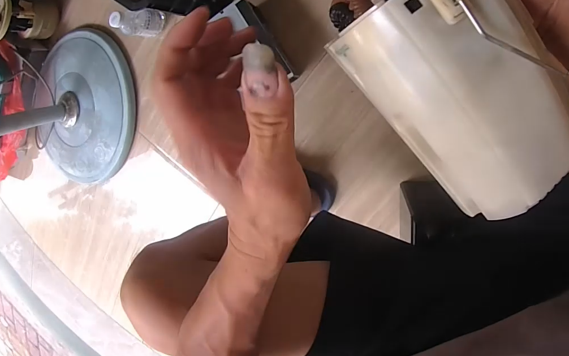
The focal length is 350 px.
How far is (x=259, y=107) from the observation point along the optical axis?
0.15 m

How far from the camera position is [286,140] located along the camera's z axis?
0.540 feet

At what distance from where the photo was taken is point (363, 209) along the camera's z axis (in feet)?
2.43

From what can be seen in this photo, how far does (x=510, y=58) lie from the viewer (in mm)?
119

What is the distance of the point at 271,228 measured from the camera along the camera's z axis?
199 mm

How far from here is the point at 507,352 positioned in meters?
0.28

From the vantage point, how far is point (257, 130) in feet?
0.52

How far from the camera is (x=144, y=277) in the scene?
0.35 meters
